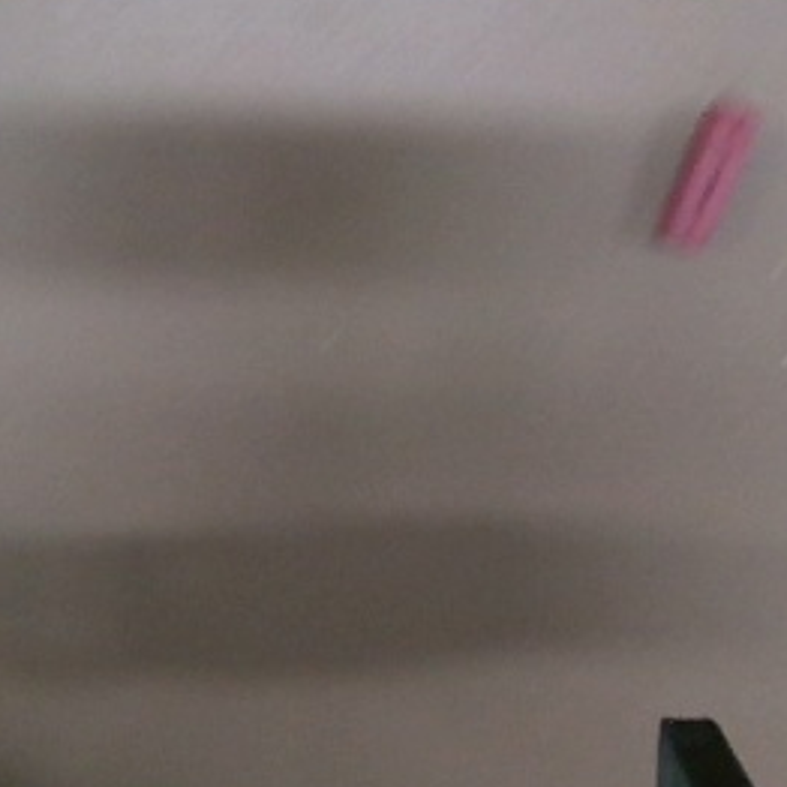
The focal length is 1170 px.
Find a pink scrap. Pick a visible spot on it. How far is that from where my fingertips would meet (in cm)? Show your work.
Where the fingertips would meet: at (317, 744), depth ≈ 16.4 cm
Pink scrap: at (725, 133), depth ≈ 22.2 cm
Forward = object depth − fingertip depth = 22.2 − 16.4 = 5.8 cm
Right of the fingertips ≈ 7.4 cm
Down from the fingertips ≈ -9.5 cm
Distance = √(forward² + right² + down²) = √(5.8² + 7.4² + (-9.5)²) = 13.4 cm
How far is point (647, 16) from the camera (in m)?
0.220
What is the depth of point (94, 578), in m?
0.235
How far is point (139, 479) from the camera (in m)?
0.232
